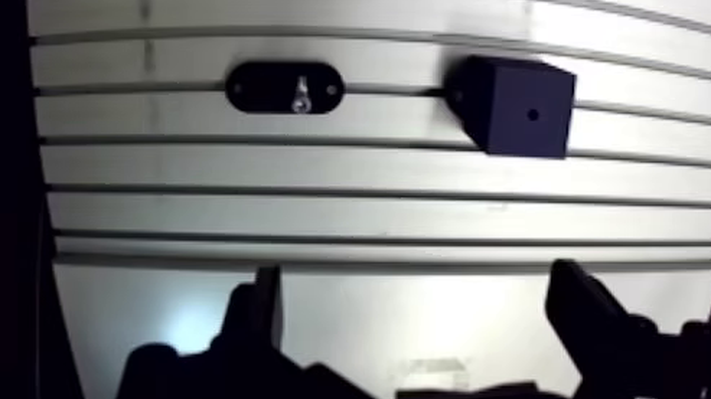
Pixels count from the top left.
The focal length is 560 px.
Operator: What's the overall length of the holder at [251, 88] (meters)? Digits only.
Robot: 0.107
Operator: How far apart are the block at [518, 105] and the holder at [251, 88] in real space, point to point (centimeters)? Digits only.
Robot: 22.6
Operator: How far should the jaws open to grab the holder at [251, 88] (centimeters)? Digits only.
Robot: 4.6
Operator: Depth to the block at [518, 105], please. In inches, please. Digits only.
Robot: 16.7
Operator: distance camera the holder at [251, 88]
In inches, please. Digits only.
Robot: 18.5
